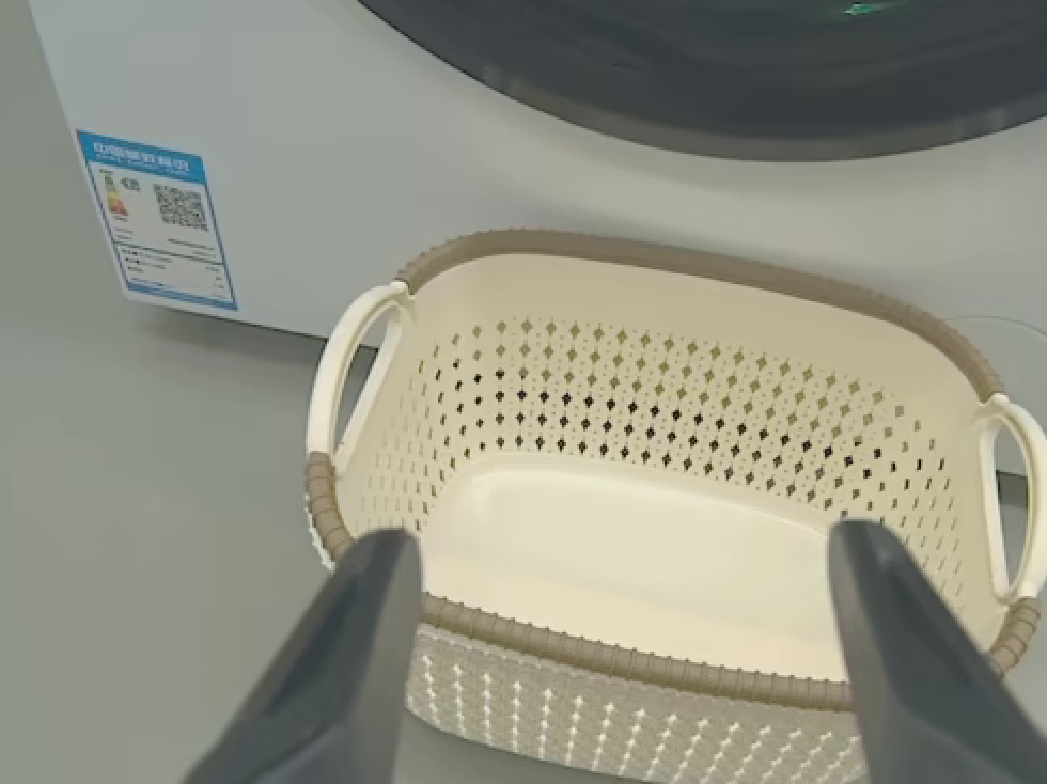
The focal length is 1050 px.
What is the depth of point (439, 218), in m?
0.505
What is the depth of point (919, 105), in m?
0.375
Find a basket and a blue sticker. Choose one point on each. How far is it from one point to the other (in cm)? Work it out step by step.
Basket: pixel (633, 415), depth ≈ 55.2 cm
Blue sticker: pixel (148, 180), depth ≈ 51.5 cm
Gap across the image ≈ 26.8 cm
Depth gap = 55.2 − 51.5 = 3.7 cm
Total distance = √(gap across the image² + depth gap²) = √(26.8² + 3.7²) = 27.1 cm
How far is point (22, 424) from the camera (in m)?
0.552
